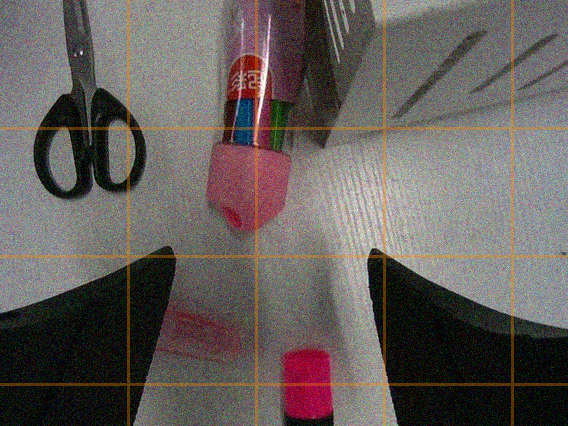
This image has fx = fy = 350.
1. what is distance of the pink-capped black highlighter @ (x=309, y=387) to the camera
approximately 18.8 centimetres
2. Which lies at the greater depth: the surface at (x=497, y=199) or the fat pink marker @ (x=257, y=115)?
the surface at (x=497, y=199)
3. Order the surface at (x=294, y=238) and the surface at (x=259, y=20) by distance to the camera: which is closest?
the surface at (x=259, y=20)
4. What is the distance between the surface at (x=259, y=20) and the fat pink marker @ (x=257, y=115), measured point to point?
approximately 4.4 centimetres
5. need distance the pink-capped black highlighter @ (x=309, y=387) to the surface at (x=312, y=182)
approximately 11.4 centimetres
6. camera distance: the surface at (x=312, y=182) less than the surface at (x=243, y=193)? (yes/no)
no
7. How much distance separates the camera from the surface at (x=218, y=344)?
approximately 19.6 centimetres
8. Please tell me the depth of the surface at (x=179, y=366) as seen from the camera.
approximately 20.5 centimetres
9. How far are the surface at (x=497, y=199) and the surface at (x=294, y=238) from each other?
approximately 12.1 centimetres
